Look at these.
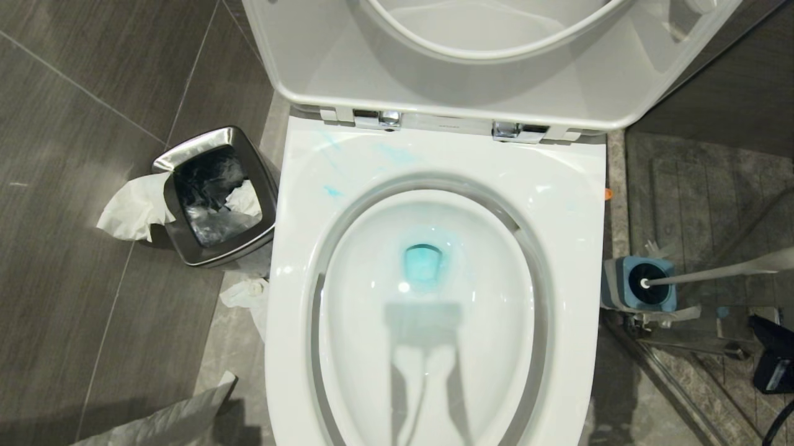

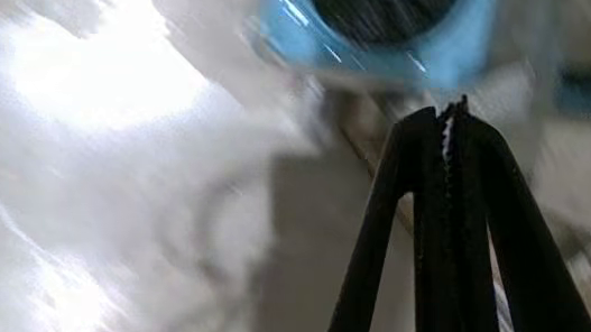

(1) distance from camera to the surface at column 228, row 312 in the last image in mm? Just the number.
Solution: 506
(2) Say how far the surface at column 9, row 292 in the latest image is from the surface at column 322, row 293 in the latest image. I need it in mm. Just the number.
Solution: 206
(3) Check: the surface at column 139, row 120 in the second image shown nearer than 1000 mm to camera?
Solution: yes
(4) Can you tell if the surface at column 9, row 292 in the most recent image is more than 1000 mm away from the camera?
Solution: no
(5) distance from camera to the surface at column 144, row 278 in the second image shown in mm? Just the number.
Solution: 498
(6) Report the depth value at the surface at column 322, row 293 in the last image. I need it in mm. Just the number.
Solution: 518
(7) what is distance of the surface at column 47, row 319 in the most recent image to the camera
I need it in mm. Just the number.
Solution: 489
